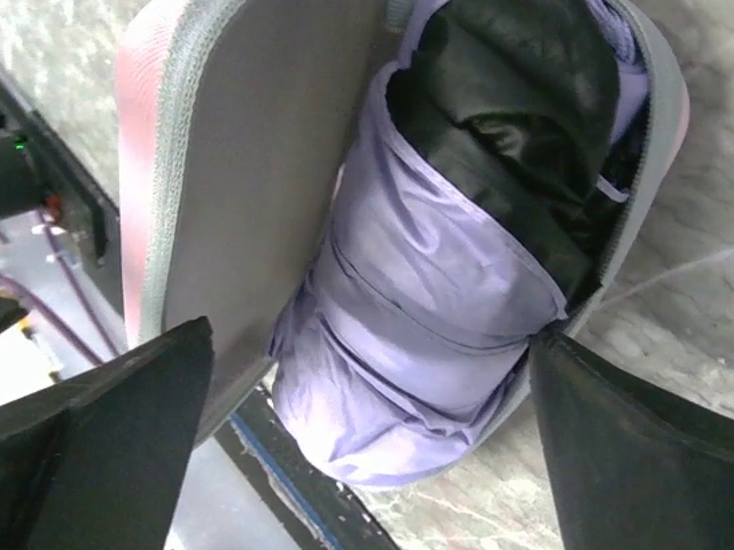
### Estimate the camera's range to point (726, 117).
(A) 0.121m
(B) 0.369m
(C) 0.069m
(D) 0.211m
A

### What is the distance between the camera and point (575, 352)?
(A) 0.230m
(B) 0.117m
B

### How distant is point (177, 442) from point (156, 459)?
0.011m

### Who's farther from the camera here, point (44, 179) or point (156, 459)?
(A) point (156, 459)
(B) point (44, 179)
B

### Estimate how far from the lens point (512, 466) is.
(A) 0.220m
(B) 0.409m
A

